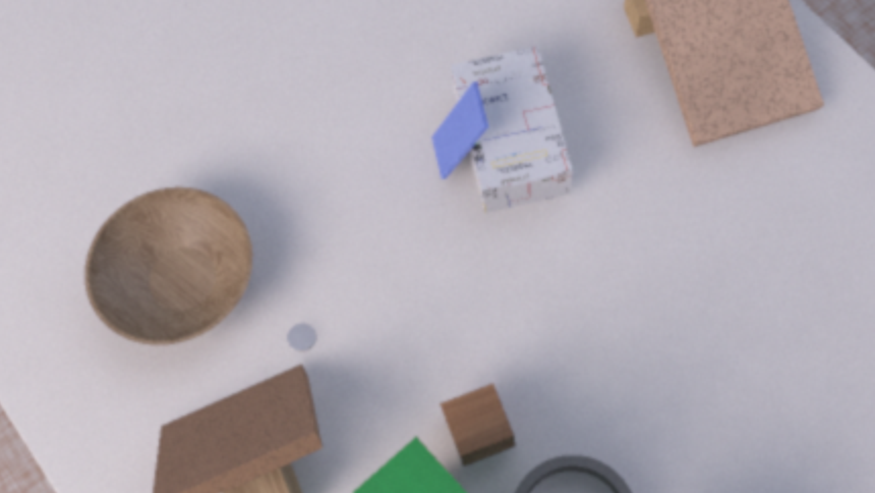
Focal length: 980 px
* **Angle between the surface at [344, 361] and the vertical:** 90°
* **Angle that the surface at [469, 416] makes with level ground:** 0°
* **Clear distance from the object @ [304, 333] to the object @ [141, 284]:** 4.6 cm
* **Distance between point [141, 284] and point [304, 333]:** 13.9 cm
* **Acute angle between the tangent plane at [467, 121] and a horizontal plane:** 60°
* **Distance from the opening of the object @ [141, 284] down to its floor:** 3.2 cm
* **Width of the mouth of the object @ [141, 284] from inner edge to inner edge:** 12.5 cm
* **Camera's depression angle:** 67°
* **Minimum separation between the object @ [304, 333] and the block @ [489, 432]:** 11.9 cm
